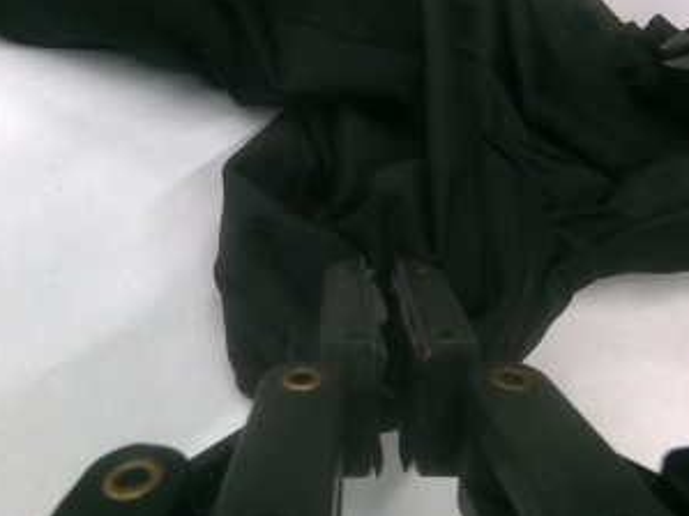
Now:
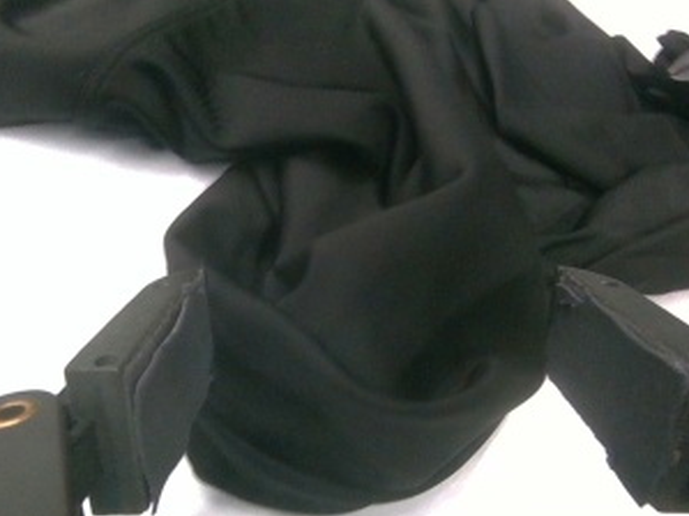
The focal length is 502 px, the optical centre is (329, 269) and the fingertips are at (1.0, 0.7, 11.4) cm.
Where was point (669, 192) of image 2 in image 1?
[685, 179]
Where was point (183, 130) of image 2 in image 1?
[245, 71]
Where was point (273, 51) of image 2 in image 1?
[334, 6]
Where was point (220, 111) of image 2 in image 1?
[282, 56]
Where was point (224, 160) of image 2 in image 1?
[277, 104]
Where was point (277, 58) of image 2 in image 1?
[335, 10]
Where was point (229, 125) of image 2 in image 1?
[289, 71]
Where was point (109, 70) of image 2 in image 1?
[186, 1]
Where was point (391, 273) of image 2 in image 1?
[433, 224]
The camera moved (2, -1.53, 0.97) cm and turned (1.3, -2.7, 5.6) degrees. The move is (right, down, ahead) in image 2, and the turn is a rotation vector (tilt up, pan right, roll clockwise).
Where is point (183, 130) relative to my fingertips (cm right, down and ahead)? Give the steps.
Same point in image 1: (245, 71)
Lens distortion: small
Corrected for the turn = (245, 71) rotated by (-1.3, 2.7, -5.6) degrees = (252, 93)
Disparity in x = 252 − 183 = 69 px
Pixels from centre = 252 − 329 = -77 px
Depth = (focal length × move right − pixels from centre × move ahead) / disparity = (502 × 2 − (-77) × 0.97) / 69 = (1004 − (-74.69)) / 69 = 1078.69 / 69 = 15.6 cm
Right of the camera = (x − centre x) × depth / focal length = (183 − 329) × 15.6 / 502 = -4.5 cm
Down from the camera = (y − centre y) × depth / focal length = (130 − 269) × 15.6 / 502 = -4.3 cm
Offset = (right, down, depth) − fingertips = (-4.5, -4.3, 15.6) − (1.0, 0.7, 11.4) = (-5.5, -5.0, 4.2) cm
Would closing now pinch that exact spot? no
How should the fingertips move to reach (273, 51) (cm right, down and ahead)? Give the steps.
Same point in image 1: (334, 6)
Lens distortion: small
Corrected for the turn = (334, 6) rotated by (-1.3, 2.7, -5.6) degrees = (333, 20)
Disparity in x = 333 − 273 = 60 px
Pixels from centre = 333 − 329 = 4 px
Depth = (focal length × move right − pixels from centre × move ahead) / disparity = (502 × 2 − 4 × 0.97) / 60 = (1004 − 3.88) / 60 = 1000.12 / 60 = 16.7 cm
Right of the camera = (x − centre x) × depth / focal length = (273 − 329) × 16.7 / 502 = -1.9 cm
Down from the camera = (y − centre y) × depth / focal length = (51 − 269) × 16.7 / 502 = -7.3 cm
Offset = (right, down, depth) − fingertips = (-1.9, -7.3, 16.7) − (1.0, 0.7, 11.4) = (-2.9, -8.0, 5.3) cm
Would closing now pinch that exact spot? no
